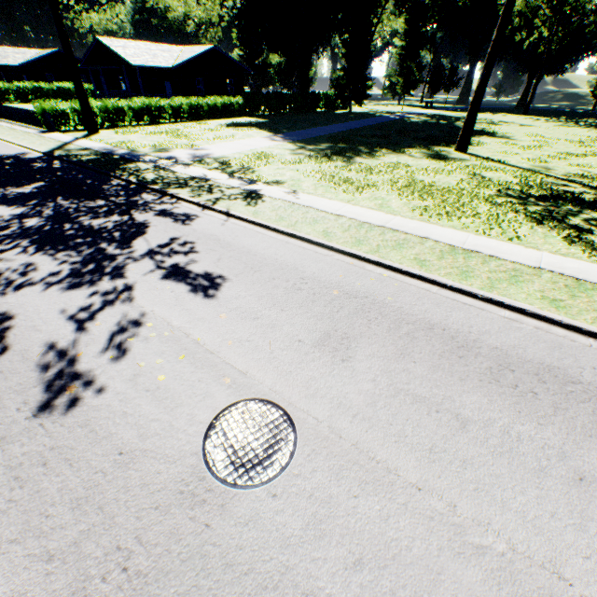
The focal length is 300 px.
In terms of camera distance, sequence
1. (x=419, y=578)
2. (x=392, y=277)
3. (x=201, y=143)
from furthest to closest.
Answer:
(x=201, y=143) > (x=392, y=277) > (x=419, y=578)

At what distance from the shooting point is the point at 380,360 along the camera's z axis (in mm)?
4789

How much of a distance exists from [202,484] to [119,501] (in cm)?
84

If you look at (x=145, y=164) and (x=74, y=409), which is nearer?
(x=74, y=409)

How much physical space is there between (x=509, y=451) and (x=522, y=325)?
2925mm

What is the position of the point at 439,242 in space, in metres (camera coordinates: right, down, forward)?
(3.88, -1.52, 8.20)

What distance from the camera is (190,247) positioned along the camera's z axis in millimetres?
7816

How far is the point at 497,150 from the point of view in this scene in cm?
2109

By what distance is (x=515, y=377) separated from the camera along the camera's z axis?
4.59 metres

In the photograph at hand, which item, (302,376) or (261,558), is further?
(302,376)

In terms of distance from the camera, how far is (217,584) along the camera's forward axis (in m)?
2.62

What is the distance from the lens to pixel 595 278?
688cm

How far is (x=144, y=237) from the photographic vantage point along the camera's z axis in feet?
27.0

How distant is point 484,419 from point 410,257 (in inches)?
171

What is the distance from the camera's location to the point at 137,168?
14.0 m

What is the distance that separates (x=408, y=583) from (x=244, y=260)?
6254 millimetres

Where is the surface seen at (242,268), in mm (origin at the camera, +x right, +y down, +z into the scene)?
(-1330, -715, 7035)

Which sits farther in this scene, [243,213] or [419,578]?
[243,213]

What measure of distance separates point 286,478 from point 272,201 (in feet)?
30.3

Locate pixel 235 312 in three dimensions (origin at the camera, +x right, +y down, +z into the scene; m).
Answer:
(-1.20, 0.26, 5.70)

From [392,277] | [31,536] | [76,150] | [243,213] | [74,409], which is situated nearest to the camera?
[31,536]

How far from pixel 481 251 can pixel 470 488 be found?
6.37m

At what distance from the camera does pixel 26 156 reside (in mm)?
15930
